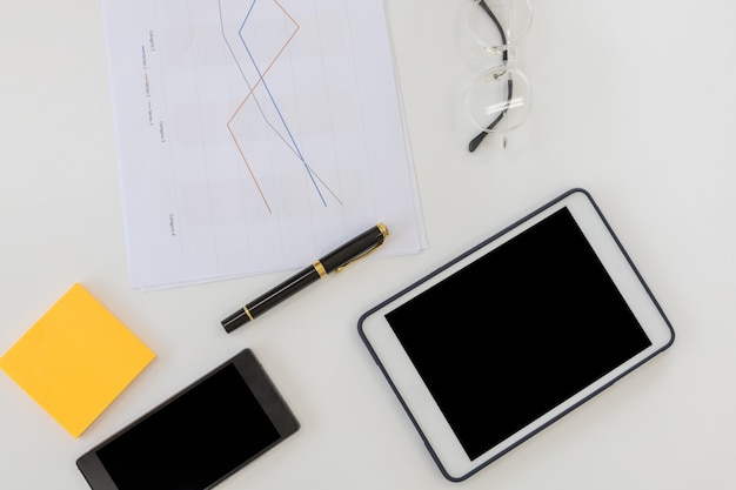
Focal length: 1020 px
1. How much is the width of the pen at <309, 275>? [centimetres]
roughly 1 cm
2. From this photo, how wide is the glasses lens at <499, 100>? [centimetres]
roughly 5 cm
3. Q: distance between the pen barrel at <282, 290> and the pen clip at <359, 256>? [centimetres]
roughly 6 cm
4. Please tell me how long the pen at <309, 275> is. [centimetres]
roughly 14 cm
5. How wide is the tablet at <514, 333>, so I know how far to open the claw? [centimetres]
roughly 14 cm
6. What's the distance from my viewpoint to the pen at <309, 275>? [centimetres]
roughly 73 cm
